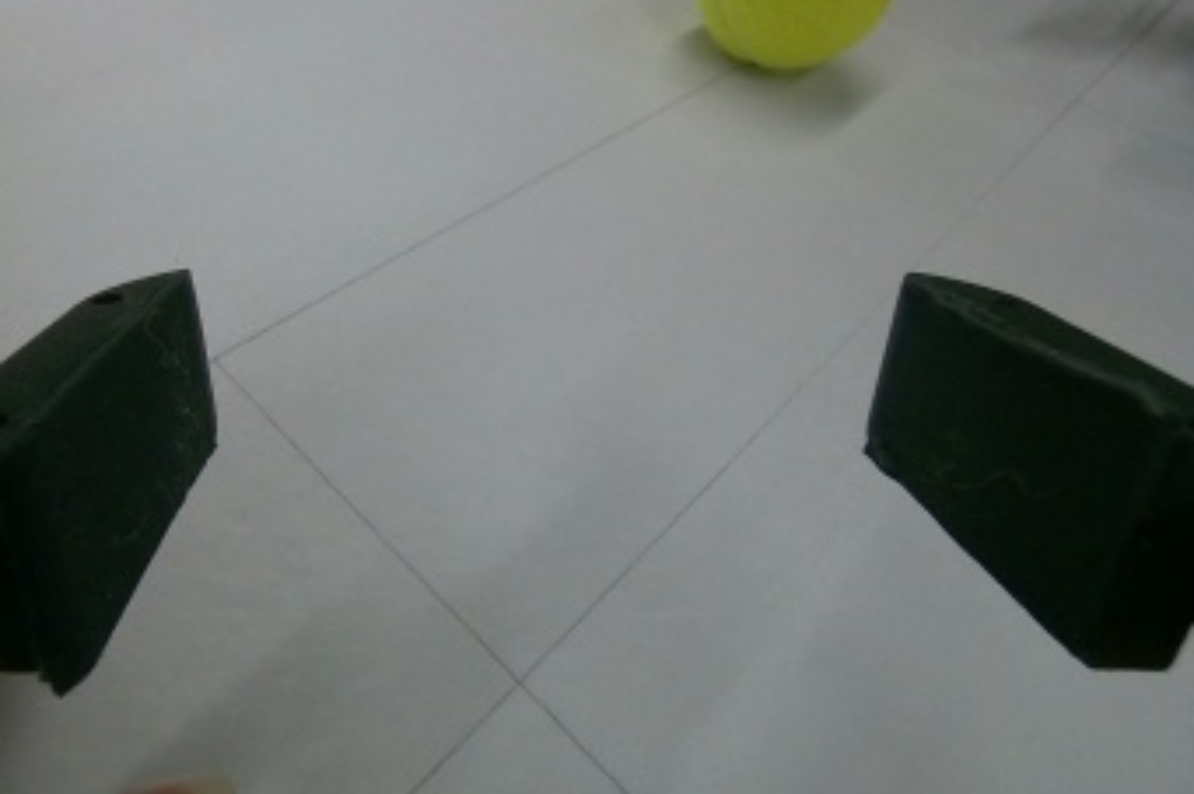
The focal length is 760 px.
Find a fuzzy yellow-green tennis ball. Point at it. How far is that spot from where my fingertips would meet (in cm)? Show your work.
Where the fingertips would meet: at (526, 341), depth ~ 10.8 cm
Fuzzy yellow-green tennis ball: at (789, 5), depth ~ 23.4 cm
Ahead = object depth - fingertip depth = 23.4 - 10.8 = 12.6 cm
Right of the fingertips ~ 8.7 cm
Down from the fingertips ~ -11.0 cm
Straight-line distance = sqrt(ahead**2 + right**2 + down**2) = sqrt(12.6**2 + 8.7**2 + (-11.0)**2) = 18.9 cm
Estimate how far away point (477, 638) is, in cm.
12.7
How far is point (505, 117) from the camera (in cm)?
22.9
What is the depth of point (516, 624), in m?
0.129
